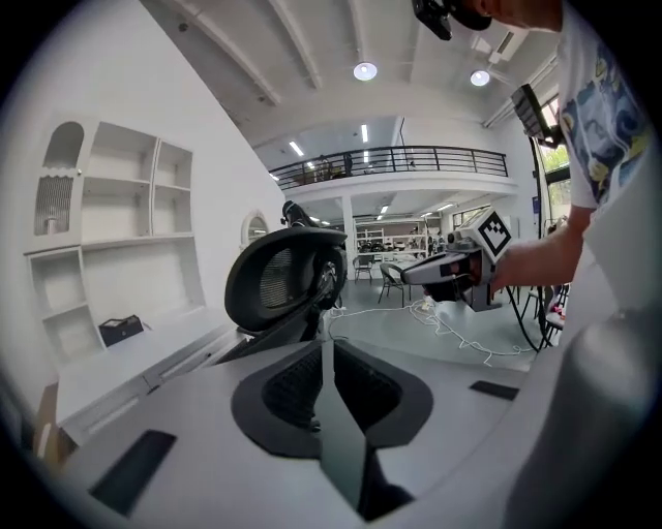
(1) Who's closer to the camera, the chair @ [284, 279] or the spot at [236, 338]? Use a full sentence.
Solution: Between the chair @ [284, 279] and the spot at [236, 338], the one that comes first in depth is the chair @ [284, 279].
(2) Quick one: depth of the spot at [393, 133]? Use metres. Use a full sentence.
Solution: Along the camera's viewing axis, the spot at [393, 133] is 4.84 meters out.
(3) Report the point-to-point distance between the chair @ [284, 279] and the spot at [236, 338]. Use metres. Use a full sentence.
Solution: The estimated distance from the spot at [236, 338] to the chair @ [284, 279] is 0.78 meters.
(4) How far is the spot at [368, 275] away from the spot at [393, 133]? Use metres. Use a full sentence.
Solution: A straight line from the spot at [368, 275] to the spot at [393, 133] would be 5.66 meters long.
(5) Which is nearer in depth, the spot at [368, 275] or the spot at [322, 282]? Use a full sentence.
Solution: The spot at [368, 275] and the spot at [322, 282] differ in depth, and the closer of them is the spot at [322, 282].
